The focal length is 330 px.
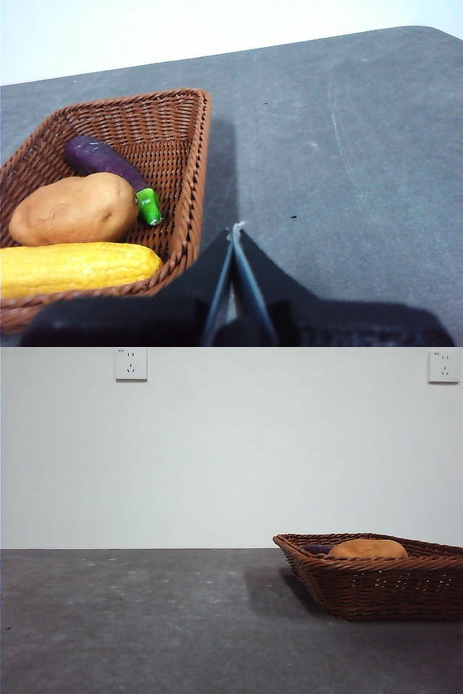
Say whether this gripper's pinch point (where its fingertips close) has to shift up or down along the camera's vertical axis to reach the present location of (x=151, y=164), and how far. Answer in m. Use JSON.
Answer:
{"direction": "up", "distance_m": 0.035}

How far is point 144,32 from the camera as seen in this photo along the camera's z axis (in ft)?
2.189

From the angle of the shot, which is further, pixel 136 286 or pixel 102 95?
pixel 102 95

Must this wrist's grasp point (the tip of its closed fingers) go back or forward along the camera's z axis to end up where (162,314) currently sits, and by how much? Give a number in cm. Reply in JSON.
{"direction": "back", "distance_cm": 8.0}

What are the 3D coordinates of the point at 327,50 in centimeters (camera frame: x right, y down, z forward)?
(17.4, -23.6, 63.2)

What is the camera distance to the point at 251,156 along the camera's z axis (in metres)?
0.375

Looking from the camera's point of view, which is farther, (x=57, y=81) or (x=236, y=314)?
(x=57, y=81)

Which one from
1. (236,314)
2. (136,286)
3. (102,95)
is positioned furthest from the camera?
(102,95)

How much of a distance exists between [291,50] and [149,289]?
0.596m

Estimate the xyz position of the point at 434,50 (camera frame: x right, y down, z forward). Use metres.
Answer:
(0.338, -0.210, 0.560)

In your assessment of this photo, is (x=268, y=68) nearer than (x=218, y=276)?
No

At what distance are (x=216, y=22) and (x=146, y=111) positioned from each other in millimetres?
363

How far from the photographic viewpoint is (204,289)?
0.082m

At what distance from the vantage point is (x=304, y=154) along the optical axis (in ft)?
1.199

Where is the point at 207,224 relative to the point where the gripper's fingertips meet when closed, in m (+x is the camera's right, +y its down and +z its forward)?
(-0.027, 0.022, 0.164)

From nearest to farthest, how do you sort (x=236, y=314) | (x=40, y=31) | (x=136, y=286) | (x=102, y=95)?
1. (x=136, y=286)
2. (x=236, y=314)
3. (x=102, y=95)
4. (x=40, y=31)

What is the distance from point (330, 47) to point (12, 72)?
0.664m

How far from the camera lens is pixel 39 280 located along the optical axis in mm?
207

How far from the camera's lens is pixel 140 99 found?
0.388m

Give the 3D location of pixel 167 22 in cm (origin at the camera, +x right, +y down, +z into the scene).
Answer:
(-13.9, -30.2, 65.9)

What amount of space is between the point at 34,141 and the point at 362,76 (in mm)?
453

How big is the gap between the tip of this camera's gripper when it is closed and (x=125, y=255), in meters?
0.118

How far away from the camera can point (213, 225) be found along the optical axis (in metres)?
0.296

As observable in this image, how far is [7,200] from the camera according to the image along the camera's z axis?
280 mm

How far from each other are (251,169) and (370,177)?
0.119 m

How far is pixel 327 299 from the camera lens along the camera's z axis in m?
0.226

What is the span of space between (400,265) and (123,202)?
0.210 m
